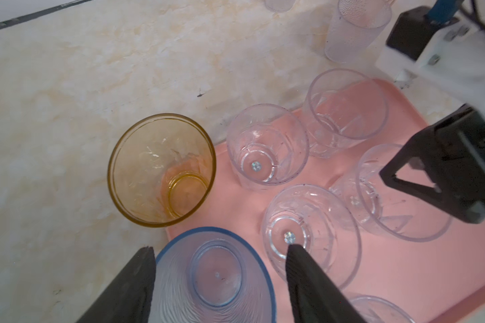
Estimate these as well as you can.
In the wrist camera image, the vertical offset of the tray seen at 451,271 from the gripper's pointing line is 0.161 m down.
Measured sideways from the fingers, the position of the tray seen at 451,271 is 0.266 m to the right.
Ignoring sideways offset, the tray seen at 451,271 is ahead of the fingertips along the approach axis by 0.098 m.
